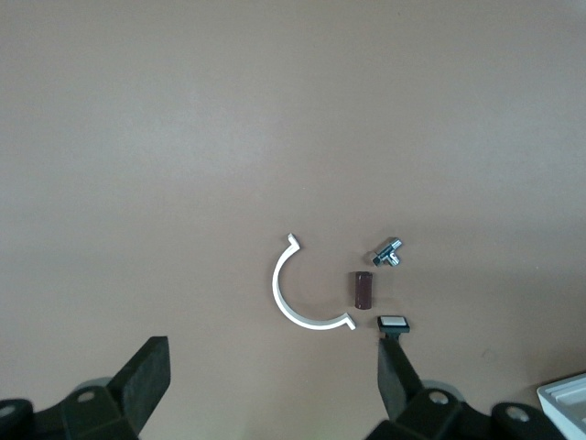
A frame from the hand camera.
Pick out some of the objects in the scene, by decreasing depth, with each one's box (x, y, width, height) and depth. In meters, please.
white curved plastic piece: [272, 234, 84, 96], 0.631 m
dark brown cylinder: [355, 271, 18, 39], 0.610 m

